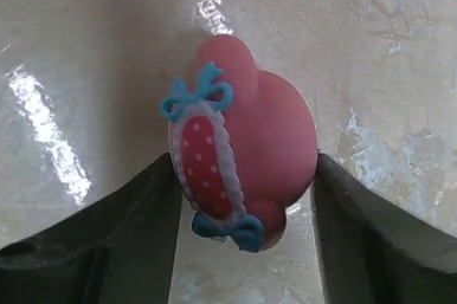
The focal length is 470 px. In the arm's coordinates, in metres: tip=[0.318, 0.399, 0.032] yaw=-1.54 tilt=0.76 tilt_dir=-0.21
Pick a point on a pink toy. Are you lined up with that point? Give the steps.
Pink toy: at (243, 143)
Spot straight below the gripper: (244, 160)
Offset right in the picture ≈ -0.007 m
Offset up in the picture ≈ 0.012 m
Picture right, in the arm's axes = (cos(yaw), sin(yaw)) = (cos(-1.54), sin(-1.54)) = (0.031, -1.000)
Picture up, in the arm's axes = (-sin(yaw), cos(yaw)) = (1.000, 0.031)
Move = offset right × picture right + offset up × picture up = -0.007 × (0.031, -1.000) + 0.012 × (1.000, 0.031) = (0.012, 0.007) m
Target = tip + move = (0.318, 0.399) + (0.012, 0.007) = (0.330, 0.406) m
Distance to move = √(0.012² + 0.007²) = 0.014 m
Lined up (within 0.02 m)? 0.014 < 0.02, so yes
